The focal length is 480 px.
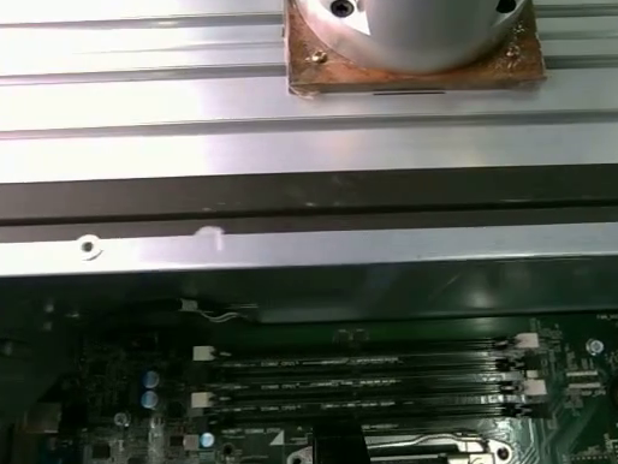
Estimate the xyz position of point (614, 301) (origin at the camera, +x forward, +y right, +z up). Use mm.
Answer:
(215, 140, -32)

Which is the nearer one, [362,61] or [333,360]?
[333,360]

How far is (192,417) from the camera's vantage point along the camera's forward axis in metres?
0.208

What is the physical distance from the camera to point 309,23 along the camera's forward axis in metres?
0.299

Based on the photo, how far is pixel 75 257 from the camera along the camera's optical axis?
9.0cm

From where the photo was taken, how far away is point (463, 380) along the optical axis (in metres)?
0.222

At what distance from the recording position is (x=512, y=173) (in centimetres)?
9.3

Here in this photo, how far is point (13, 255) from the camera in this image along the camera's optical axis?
0.090 metres

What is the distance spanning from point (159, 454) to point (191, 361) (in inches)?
1.82

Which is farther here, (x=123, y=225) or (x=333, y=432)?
(x=333, y=432)

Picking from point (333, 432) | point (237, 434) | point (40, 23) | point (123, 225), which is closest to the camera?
point (123, 225)

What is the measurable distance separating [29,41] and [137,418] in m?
0.248

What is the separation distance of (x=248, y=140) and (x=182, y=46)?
0.081 metres

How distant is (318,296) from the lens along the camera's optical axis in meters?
0.182

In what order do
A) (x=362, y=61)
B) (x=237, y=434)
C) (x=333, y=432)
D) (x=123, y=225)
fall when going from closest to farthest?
(x=123, y=225), (x=333, y=432), (x=237, y=434), (x=362, y=61)

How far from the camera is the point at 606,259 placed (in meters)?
0.093

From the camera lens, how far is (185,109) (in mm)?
295

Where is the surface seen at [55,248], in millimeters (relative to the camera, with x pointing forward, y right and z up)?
(90, -48, -3)

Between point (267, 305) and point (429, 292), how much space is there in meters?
0.067

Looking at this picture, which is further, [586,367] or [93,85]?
[93,85]

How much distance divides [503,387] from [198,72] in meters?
0.250

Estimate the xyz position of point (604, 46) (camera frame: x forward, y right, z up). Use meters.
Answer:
(0.306, 0.188, 0.118)

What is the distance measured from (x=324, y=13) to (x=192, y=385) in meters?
0.216
